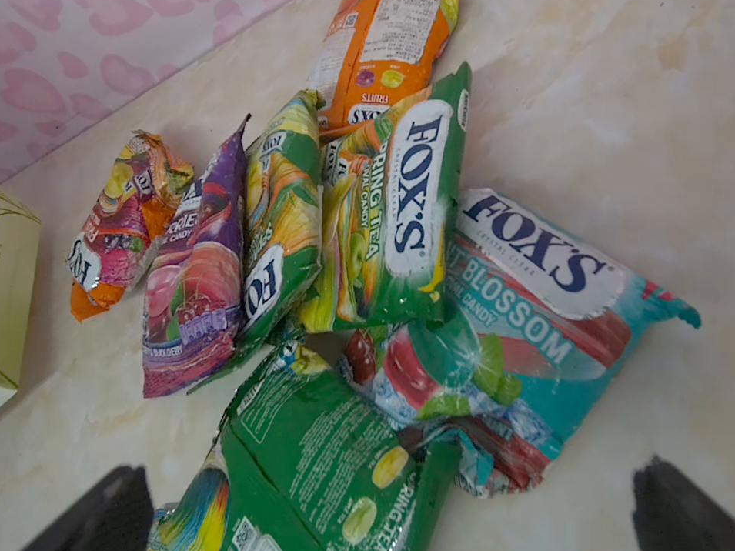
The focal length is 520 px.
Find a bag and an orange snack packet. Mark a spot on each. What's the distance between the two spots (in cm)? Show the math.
Bag: at (502, 375), depth ≈ 21.3 cm
Orange snack packet: at (394, 22), depth ≈ 35.7 cm
Difference in the image plane ≈ 18.7 cm
Depth difference = 35.7 − 21.3 = 14.4 cm
Total distance = √(difference in the image plane² + depth difference²) = √(18.7² + 14.4²) = 23.6 cm
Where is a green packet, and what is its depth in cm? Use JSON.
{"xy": [286, 549], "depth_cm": 23.0}
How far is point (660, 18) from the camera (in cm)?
29.5
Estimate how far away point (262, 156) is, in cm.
34.3
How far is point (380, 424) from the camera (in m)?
0.239
